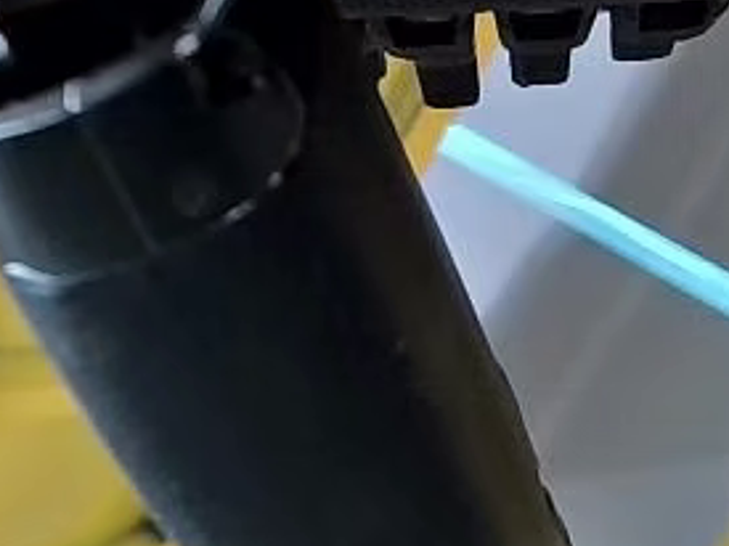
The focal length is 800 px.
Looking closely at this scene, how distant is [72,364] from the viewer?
0.066 metres

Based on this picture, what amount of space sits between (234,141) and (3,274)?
0.069 ft

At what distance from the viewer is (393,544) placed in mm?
72

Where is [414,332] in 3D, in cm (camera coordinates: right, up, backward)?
(0.4, -0.5, -6.6)

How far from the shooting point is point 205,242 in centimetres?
5.8

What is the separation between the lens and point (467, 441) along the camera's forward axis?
7.1 cm

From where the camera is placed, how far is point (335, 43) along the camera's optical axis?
0.195 ft

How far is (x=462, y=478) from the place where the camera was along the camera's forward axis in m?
0.072

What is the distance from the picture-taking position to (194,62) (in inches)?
2.11

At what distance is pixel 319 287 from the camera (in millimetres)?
61

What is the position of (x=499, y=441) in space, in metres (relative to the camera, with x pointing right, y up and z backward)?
(0.013, -0.016, -0.075)

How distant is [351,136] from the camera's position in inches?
2.38

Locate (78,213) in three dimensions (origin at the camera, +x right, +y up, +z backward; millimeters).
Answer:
(-19, 4, -57)
